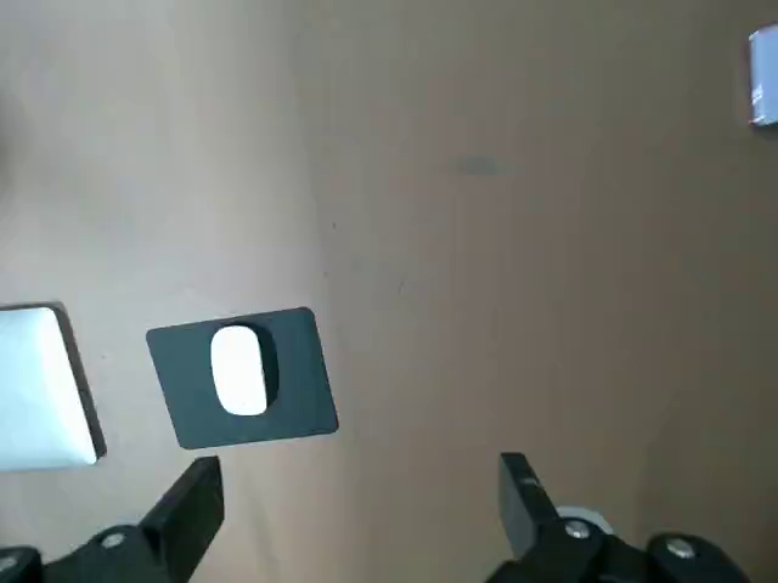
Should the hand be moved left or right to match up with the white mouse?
Left
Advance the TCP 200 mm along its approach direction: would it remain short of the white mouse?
Yes
